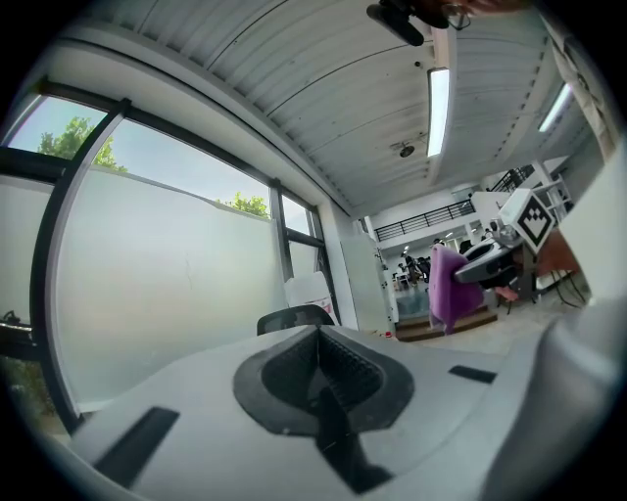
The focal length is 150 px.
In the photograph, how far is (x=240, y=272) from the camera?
1087 mm

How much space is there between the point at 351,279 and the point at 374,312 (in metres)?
0.558

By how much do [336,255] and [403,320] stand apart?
1.993 m

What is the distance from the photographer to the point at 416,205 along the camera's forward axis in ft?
20.960

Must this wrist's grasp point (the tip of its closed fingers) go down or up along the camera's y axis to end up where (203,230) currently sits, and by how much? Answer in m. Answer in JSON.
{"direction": "up", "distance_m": 0.195}

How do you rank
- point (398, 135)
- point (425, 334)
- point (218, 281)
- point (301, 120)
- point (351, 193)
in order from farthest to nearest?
point (351, 193) → point (425, 334) → point (398, 135) → point (301, 120) → point (218, 281)

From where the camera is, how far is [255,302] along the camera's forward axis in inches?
44.10

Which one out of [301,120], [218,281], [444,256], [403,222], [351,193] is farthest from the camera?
[403,222]

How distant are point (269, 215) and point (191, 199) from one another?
2.739 feet

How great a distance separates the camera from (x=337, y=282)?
213.2 centimetres

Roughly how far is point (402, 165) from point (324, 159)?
4.588 ft

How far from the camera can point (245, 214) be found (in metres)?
1.264

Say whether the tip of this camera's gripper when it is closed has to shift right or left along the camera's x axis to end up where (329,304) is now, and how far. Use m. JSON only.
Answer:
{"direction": "right", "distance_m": 0.094}

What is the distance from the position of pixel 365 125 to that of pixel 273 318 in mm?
2107

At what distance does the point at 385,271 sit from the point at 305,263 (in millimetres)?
1635

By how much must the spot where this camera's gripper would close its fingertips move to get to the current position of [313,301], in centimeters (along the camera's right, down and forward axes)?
(-1.3, 24.9, 72.5)

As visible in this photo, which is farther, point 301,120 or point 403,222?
point 403,222

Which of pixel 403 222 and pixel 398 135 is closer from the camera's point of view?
pixel 398 135

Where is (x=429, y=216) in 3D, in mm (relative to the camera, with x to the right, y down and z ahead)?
(5649, -1642, 6063)

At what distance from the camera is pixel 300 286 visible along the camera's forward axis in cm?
86.6

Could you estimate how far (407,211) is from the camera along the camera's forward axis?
6.640m

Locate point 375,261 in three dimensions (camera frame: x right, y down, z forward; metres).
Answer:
(0.844, 0.158, 1.928)

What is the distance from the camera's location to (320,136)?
1.515m

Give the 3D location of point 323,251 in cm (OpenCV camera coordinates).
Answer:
(15.4, 2.7, 227.7)

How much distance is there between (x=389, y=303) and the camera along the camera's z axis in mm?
2161

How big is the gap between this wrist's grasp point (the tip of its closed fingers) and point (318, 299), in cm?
78.4
